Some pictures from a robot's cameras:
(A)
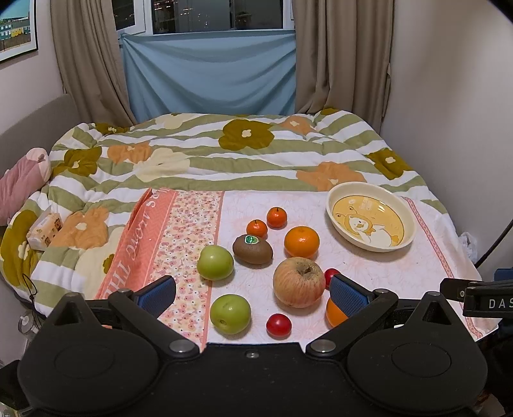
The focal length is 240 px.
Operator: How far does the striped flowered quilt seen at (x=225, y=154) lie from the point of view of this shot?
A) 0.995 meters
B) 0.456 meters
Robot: A
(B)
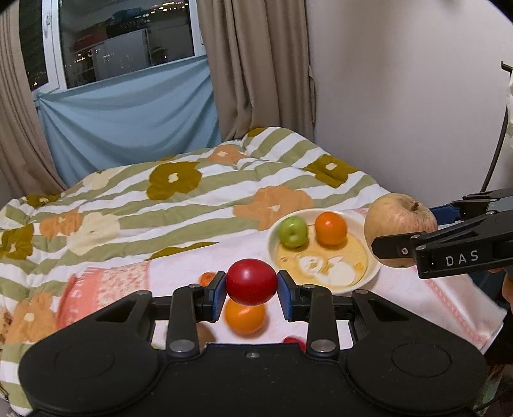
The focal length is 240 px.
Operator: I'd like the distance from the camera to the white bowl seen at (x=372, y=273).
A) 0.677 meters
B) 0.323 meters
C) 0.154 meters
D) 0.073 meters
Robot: B
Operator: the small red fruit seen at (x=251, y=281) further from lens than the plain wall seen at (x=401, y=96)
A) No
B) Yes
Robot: A
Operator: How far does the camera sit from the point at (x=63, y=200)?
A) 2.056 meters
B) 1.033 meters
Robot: B
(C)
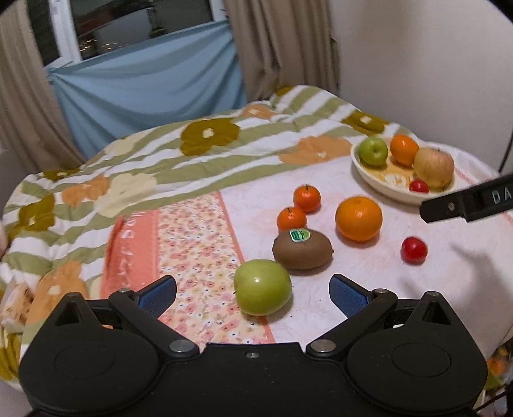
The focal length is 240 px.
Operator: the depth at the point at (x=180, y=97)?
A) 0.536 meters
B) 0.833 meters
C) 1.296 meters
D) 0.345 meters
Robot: C
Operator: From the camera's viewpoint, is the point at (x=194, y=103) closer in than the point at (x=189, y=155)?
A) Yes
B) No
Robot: B
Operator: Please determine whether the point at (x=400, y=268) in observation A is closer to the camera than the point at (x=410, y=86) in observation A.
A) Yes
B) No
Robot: A
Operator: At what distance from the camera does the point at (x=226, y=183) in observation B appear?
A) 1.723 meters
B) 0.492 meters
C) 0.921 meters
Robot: C
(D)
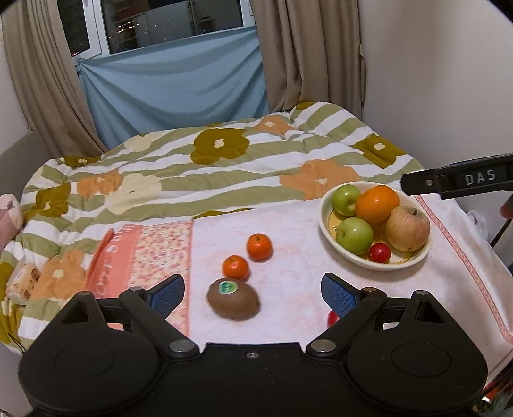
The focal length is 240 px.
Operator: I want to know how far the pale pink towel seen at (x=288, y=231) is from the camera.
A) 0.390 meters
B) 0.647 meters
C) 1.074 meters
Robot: A
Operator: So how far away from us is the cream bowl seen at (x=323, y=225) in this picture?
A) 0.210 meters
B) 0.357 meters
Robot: B
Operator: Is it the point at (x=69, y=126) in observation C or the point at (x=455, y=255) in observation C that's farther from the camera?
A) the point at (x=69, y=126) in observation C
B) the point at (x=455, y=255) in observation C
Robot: A
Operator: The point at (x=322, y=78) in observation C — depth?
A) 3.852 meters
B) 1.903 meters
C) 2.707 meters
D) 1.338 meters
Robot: D
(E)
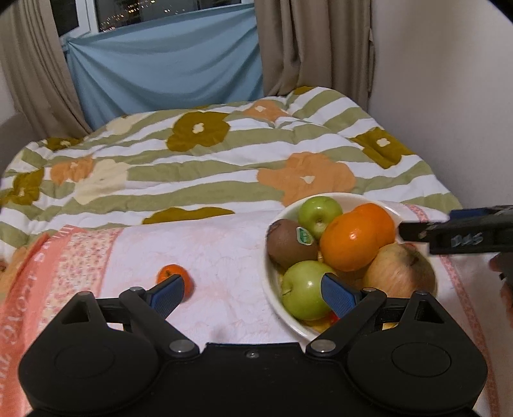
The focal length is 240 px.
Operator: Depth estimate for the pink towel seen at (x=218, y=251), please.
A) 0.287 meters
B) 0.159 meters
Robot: A
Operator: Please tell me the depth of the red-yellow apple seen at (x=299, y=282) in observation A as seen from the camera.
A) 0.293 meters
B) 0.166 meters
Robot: A
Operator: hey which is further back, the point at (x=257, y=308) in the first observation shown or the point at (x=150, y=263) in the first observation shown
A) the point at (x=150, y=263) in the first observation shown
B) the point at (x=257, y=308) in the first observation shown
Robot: A
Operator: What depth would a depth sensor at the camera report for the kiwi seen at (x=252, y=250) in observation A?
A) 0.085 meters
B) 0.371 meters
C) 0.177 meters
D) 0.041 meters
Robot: B
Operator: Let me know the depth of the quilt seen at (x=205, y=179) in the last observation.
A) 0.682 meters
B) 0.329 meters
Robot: A
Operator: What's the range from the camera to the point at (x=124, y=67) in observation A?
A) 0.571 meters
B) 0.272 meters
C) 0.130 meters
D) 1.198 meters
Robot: D
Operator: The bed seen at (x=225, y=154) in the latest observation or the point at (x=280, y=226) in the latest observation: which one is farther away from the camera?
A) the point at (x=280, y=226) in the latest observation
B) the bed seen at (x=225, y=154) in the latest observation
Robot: B
